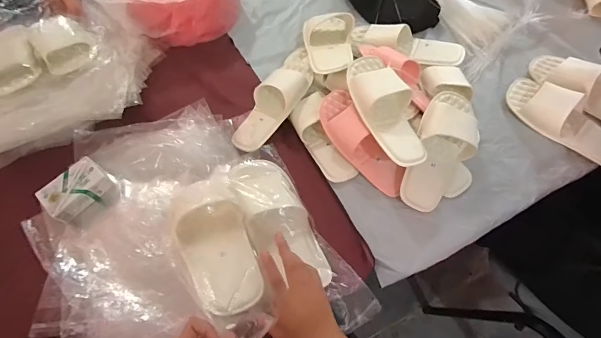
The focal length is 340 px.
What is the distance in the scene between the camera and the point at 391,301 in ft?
3.541

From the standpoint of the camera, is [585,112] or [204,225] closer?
[204,225]

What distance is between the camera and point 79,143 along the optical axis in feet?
2.173

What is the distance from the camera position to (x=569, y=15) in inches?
32.65

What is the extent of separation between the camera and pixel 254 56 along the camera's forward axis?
2.698ft

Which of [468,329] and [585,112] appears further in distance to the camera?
[468,329]

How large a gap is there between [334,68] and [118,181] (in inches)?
18.45

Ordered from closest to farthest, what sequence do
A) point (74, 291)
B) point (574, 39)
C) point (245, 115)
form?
1. point (74, 291)
2. point (245, 115)
3. point (574, 39)

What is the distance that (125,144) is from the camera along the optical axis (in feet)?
2.153

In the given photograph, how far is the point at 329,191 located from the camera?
64.6 cm

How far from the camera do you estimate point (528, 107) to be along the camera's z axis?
0.687 metres

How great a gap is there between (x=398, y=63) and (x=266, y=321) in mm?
507

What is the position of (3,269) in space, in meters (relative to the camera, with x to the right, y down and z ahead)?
(-0.499, 0.169, 0.577)

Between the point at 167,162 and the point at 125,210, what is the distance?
113 mm

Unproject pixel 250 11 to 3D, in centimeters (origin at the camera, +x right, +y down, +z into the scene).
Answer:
(-12.9, -40.6, 88.8)

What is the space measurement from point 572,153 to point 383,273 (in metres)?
0.434

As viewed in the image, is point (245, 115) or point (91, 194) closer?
point (91, 194)

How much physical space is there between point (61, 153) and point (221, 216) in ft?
1.293

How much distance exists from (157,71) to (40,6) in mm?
315

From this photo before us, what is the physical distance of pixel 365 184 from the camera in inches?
25.46

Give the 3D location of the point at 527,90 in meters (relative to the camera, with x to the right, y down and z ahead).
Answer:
(0.469, -0.162, 0.710)

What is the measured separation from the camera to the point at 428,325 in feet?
3.469

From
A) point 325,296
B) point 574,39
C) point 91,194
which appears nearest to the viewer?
point 325,296
